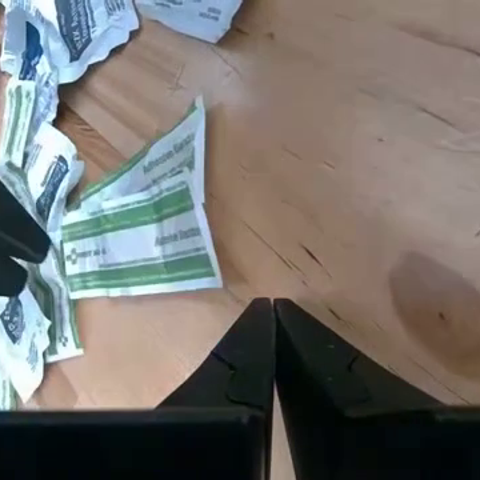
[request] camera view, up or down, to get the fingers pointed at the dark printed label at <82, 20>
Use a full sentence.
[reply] From the wrist cam's viewpoint, getting the tool on the dark printed label at <82, 20> means going up.
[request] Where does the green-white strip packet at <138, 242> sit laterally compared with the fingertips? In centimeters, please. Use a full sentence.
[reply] To be in line with the green-white strip packet at <138, 242>, the fingertips should slide 4.4 cm left.
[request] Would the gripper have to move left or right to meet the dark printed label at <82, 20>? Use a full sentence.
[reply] Relative to my fingers, the dark printed label at <82, 20> is on my left.
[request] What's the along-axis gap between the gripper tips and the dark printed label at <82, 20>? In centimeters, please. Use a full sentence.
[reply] Only counting the approach direction, the dark printed label at <82, 20> is forward of the fingertip plane by 9.7 cm.
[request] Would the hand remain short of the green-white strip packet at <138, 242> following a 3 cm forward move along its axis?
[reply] Yes.
